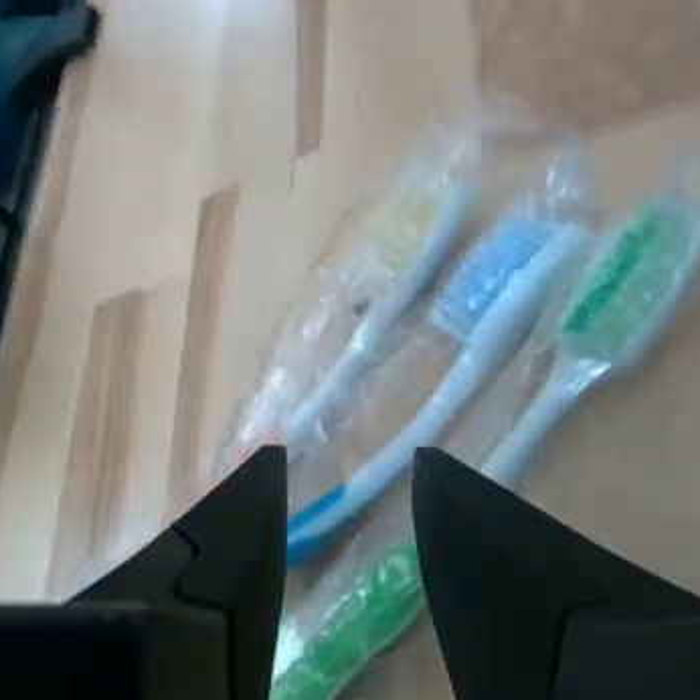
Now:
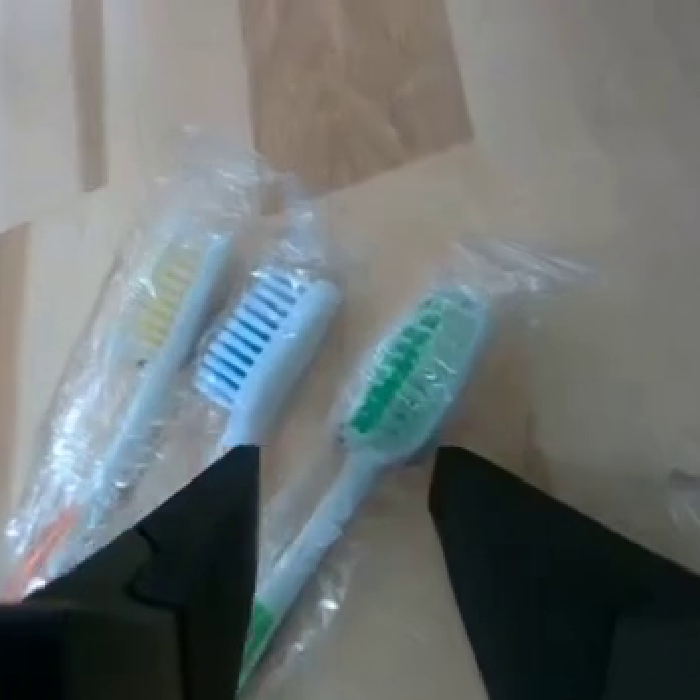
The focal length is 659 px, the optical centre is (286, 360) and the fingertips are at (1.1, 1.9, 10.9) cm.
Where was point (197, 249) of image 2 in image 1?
[435, 198]
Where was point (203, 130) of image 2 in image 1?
[430, 97]
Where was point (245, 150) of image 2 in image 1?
[476, 112]
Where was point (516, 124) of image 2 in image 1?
out of view
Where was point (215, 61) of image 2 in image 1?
[442, 41]
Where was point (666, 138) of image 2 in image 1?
out of view
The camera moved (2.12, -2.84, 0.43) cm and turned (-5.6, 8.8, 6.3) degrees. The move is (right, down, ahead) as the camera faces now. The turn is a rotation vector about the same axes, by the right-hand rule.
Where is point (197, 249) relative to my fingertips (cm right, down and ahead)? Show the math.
Same point in image 1: (435, 198)
Lens distortion: small
Without the rotation = (435, 198) rotated by (5.6, -8.8, -6.3) degrees = (312, 122)
Disparity in y = 122 − 249 = -127 px
Pixels from centre = 122 − 360 = -238 px
Depth = (focal length × move down − pixels from centre × move ahead) / disparity = (659 × (-2.84) − (-238) × 0.43) / (-127) = (-1871.56 − (-102.34)) / (-127) = -1769.22 / (-127) = 13.9 cm
Right of the camera = (x − centre x) × depth / focal length = (197 − 286) × 13.9 / 659 = -1.9 cm
Down from the camera = (y − centre y) × depth / focal length = (249 − 360) × 13.9 / 659 = -2.3 cm
From the fingertips = (right, down, depth) − fingertips = (-1.9, -2.3, 13.9) − (1.1, 1.9, 10.9) = (-3.0, -4.2, 3.0) cm
Would closing now pinch that exact spot? no
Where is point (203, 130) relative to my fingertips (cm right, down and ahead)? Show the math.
Same point in image 1: (430, 97)
Lens distortion: small
Without the rotation = (430, 97) rotated by (5.6, -8.8, -6.3) degrees = (297, 16)
Disparity in y = 16 − 130 = -114 px
Pixels from centre = 16 − 360 = -344 px
Depth = (focal length × move down − pixels from centre × move ahead) / disparity = (659 × (-2.84) − (-344) × 0.43) / (-114) = (-1871.56 − (-147.92)) / (-114) = -1723.64 / (-114) = 15.1 cm
Right of the camera = (x − centre x) × depth / focal length = (203 − 286) × 15.1 / 659 = -1.9 cm
Down from the camera = (y − centre y) × depth / focal length = (130 − 360) × 15.1 / 659 = -5.3 cm
From the fingertips = (right, down, depth) − fingertips = (-1.9, -5.3, 15.1) − (1.1, 1.9, 10.9) = (-3.0, -7.2, 4.2) cm
Would closing now pinch that exact spot? no
